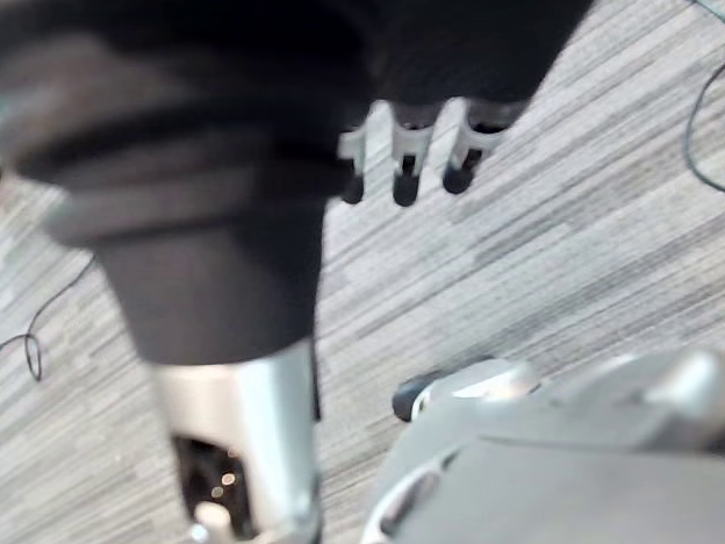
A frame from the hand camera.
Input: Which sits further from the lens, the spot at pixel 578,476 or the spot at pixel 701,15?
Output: the spot at pixel 701,15
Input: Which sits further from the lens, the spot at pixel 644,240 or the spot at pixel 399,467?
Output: the spot at pixel 644,240
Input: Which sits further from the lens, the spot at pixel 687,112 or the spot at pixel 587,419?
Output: the spot at pixel 687,112
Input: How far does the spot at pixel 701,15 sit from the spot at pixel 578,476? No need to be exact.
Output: 73 cm
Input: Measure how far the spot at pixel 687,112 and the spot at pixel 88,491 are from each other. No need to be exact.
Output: 134 cm
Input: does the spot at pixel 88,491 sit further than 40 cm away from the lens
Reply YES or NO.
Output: YES
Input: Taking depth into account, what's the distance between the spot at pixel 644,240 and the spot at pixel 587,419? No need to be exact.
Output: 45 cm
